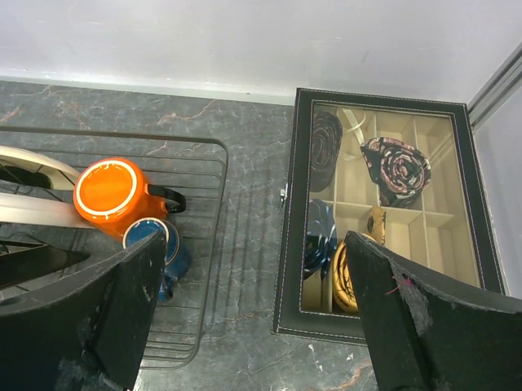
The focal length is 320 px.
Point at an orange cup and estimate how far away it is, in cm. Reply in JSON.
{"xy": [115, 195], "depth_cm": 36.0}
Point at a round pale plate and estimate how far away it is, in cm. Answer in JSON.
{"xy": [59, 182], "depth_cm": 45.7}
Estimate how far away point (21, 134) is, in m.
0.528
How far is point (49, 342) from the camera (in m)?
0.067
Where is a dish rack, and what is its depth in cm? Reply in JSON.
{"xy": [185, 164], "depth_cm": 50.2}
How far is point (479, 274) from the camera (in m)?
0.353
